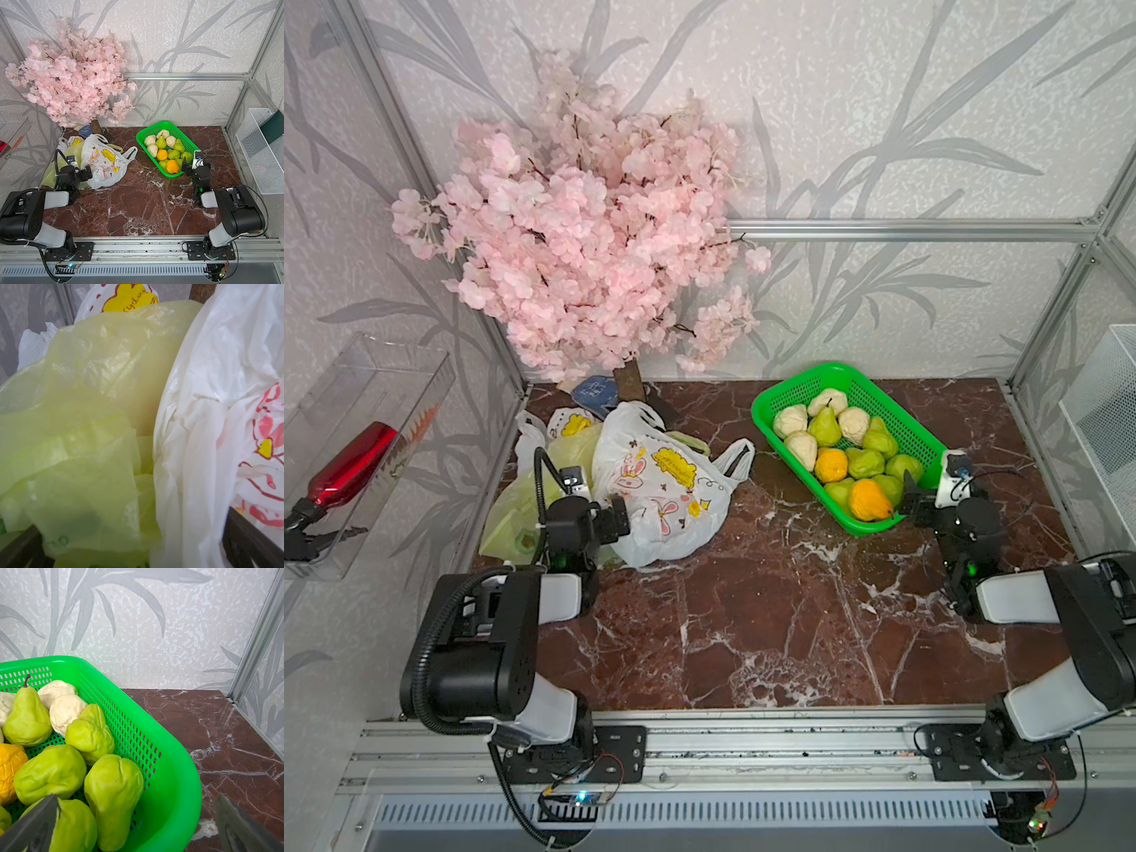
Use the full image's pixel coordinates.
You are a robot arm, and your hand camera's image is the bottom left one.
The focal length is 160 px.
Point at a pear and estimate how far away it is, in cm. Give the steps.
Location: (112, 789)
Opposite edges: (85, 794), (133, 811)
Size in pixels = √((133 − 85)² + (811 − 794)²) = 51 px
Real size ≈ 5.0 cm
Depth = focal length × real size / size in pixels = 160 × 5.0 / 51 = 15.7 cm
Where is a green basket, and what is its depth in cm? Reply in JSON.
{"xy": [178, 764], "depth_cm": 14.2}
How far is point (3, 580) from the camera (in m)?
0.341
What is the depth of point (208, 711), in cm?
38.6
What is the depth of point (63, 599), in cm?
36.6
